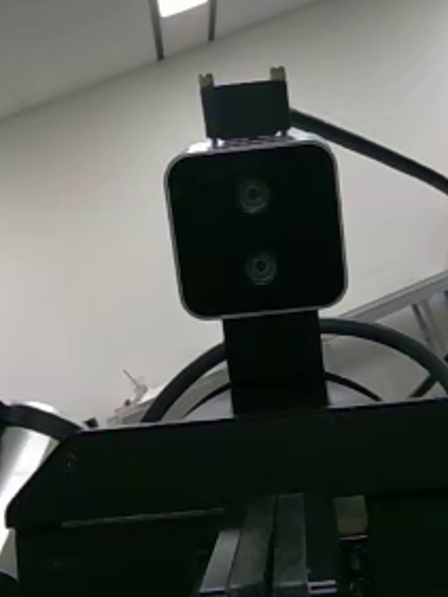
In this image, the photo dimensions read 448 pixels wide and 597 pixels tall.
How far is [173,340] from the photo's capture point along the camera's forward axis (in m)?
4.823

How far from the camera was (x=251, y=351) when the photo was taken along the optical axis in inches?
8.74

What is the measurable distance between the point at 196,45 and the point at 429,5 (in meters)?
1.467

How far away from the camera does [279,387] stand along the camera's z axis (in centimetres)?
22.5

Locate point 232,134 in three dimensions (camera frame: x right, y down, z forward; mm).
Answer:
(2, -42, 212)

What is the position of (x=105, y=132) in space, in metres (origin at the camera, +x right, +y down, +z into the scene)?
(-0.698, -0.985, 4.967)

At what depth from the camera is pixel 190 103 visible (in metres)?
4.978

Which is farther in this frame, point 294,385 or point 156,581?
point 294,385

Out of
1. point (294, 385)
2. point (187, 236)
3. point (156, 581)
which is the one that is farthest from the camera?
point (294, 385)

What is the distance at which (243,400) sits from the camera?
0.224 meters

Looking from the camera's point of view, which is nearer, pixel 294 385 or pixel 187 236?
pixel 187 236

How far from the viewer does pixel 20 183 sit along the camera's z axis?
4939 millimetres

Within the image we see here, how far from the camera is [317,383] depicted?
0.224 meters

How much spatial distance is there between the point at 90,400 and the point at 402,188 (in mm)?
2208

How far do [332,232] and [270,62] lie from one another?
16.411 feet

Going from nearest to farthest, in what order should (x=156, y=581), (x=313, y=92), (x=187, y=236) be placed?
(x=156, y=581), (x=187, y=236), (x=313, y=92)

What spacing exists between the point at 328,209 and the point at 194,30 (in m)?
4.831

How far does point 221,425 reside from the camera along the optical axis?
0.182 m

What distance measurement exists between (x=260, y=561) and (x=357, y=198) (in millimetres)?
4950

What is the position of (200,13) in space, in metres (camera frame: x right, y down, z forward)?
(-0.127, -1.581, 4.581)

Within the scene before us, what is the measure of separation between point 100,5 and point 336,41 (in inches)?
64.93

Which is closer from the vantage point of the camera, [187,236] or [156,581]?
[156,581]

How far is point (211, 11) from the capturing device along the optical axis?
15.124 feet
